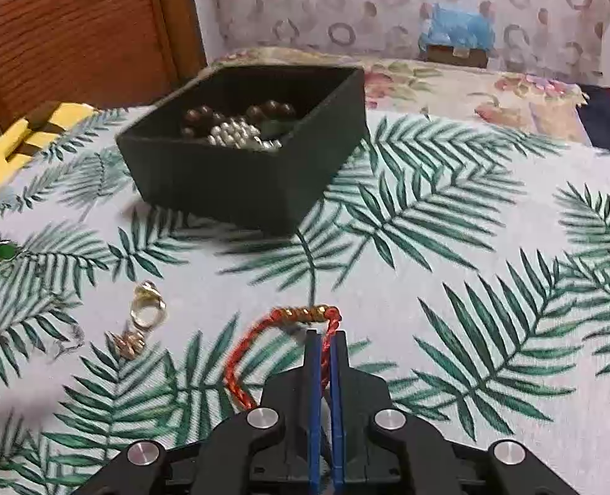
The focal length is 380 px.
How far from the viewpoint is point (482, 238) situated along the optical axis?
0.634 feet

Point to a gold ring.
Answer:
[145,312]

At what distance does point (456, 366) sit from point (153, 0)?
4.693 ft

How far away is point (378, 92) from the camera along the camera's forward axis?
1.034 m

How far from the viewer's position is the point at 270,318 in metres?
0.175

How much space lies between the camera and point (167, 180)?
0.228 meters

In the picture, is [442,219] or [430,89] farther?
[430,89]

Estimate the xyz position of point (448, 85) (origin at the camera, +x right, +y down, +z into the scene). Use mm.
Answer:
(436, -500, 1036)

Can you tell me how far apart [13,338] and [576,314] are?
0.318 m

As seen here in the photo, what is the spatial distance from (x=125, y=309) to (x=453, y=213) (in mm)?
193

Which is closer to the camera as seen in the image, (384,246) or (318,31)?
(384,246)

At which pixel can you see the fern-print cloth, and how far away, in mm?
(513, 296), 163 mm

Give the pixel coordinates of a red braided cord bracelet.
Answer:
(260,334)

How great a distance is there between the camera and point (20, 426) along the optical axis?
0.463 feet

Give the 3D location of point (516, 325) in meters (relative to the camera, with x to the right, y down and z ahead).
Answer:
(0.096, 0.036, 0.152)

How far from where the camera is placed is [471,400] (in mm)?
132

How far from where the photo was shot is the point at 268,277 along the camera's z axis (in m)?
0.195

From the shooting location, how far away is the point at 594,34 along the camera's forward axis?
127.2cm

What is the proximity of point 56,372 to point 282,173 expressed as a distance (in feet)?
0.528

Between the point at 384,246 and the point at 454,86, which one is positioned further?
the point at 454,86
